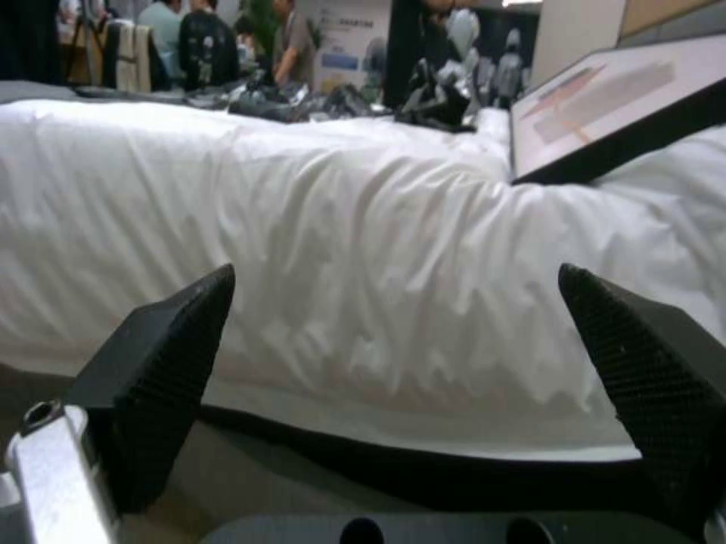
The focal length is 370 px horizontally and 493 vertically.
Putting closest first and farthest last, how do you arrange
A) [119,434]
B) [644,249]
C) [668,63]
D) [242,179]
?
[119,434] < [644,249] < [242,179] < [668,63]

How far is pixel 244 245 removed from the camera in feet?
1.535

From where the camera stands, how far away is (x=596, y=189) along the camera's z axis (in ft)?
1.423

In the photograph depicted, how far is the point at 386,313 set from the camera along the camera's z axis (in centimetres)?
43.3

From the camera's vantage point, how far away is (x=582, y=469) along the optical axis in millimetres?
394

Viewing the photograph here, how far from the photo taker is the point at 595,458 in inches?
14.85

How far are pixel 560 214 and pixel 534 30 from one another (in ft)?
13.302

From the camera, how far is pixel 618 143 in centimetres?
42.7

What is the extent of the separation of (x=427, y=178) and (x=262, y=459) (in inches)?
15.84

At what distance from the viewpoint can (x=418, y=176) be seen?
436 mm

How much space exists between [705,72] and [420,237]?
0.372 metres

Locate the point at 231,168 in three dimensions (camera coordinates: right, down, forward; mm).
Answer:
(-170, -102, 476)

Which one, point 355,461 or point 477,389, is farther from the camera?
point 355,461

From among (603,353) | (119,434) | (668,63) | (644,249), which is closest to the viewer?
(119,434)

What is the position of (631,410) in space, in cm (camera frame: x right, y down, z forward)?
(6.7, 2.6, 9.1)

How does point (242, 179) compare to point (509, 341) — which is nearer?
point (509, 341)

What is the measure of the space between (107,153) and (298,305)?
12.18 inches

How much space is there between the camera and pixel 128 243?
19.64 inches

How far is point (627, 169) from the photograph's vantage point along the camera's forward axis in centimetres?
42.4

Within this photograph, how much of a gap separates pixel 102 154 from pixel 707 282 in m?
0.725

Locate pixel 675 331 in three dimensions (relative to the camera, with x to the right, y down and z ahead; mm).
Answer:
(71, 10, 83)

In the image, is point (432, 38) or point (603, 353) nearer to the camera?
point (603, 353)

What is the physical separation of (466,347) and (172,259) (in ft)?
1.262
